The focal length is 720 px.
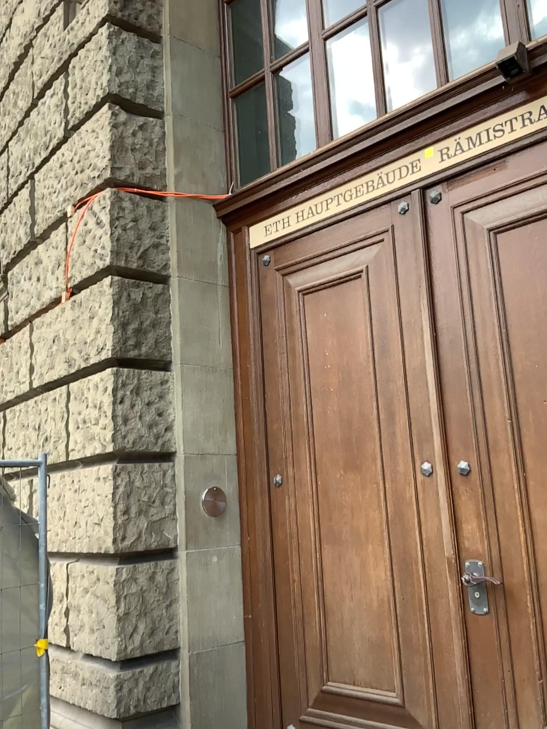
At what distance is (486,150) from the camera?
3.20 m

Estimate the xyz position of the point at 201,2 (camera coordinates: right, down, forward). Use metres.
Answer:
(-0.46, -2.30, 4.57)

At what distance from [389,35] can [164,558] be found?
2.97 m

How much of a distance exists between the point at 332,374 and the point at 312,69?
1.76m

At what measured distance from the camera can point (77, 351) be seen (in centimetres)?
414

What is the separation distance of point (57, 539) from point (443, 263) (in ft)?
8.36

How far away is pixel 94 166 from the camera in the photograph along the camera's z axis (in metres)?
4.26

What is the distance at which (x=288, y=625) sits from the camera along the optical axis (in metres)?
3.75

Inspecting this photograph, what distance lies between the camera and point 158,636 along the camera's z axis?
12.1 ft

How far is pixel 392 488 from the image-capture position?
11.1 ft

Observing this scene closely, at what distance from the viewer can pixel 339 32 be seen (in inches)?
157

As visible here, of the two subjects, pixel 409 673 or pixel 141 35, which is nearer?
pixel 409 673

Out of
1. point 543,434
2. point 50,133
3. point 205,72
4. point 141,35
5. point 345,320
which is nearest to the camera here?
point 543,434

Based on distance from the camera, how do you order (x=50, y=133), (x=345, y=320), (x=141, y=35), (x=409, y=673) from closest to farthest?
(x=409, y=673) → (x=345, y=320) → (x=141, y=35) → (x=50, y=133)

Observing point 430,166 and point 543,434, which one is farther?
point 430,166

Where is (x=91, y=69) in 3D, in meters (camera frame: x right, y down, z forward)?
(-1.12, -1.81, 4.42)

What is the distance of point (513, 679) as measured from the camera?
290 cm

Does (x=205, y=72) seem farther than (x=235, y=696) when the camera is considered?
Yes

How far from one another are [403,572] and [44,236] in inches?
122

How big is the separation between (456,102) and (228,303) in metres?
1.71

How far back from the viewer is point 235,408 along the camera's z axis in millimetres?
4164

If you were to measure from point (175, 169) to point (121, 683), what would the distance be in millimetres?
2802

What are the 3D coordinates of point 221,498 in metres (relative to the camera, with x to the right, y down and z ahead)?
(-0.29, 0.76, 4.04)
